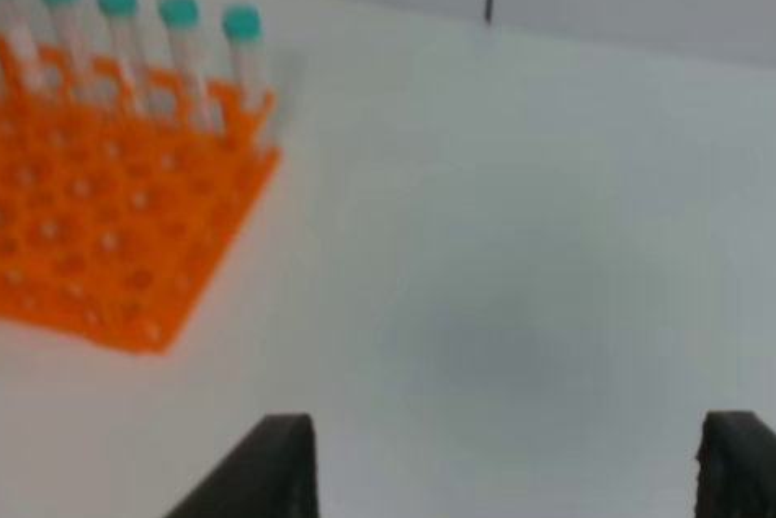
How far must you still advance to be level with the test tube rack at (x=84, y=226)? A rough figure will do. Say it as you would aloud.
Thirty-eight centimetres.
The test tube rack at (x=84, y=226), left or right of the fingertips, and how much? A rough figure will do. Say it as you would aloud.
Left by twenty centimetres.
